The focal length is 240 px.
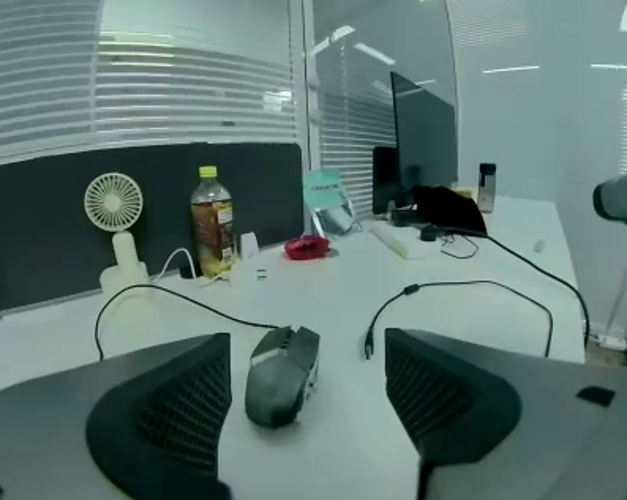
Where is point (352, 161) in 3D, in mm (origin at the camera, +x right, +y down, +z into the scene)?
(129, -286, 732)

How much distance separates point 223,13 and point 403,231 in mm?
693

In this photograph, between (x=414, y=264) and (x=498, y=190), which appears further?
(x=498, y=190)

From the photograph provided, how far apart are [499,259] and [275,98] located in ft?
2.131

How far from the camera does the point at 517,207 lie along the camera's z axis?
93.0 centimetres

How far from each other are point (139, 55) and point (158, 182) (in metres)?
0.275

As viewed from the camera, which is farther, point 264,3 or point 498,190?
point 498,190

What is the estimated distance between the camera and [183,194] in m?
0.396

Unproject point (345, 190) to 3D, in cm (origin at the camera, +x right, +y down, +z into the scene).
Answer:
(9.3, -17.5, 67.6)

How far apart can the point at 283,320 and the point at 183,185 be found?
29.8 cm

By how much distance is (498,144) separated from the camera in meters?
1.159

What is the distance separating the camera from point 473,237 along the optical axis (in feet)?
1.899

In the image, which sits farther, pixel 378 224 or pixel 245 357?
pixel 378 224

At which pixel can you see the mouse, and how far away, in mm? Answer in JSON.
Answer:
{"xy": [281, 373], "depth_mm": 190}

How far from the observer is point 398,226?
0.606 metres

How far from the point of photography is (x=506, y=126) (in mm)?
1087

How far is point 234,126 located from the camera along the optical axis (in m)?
0.480

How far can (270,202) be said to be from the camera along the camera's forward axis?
0.523m
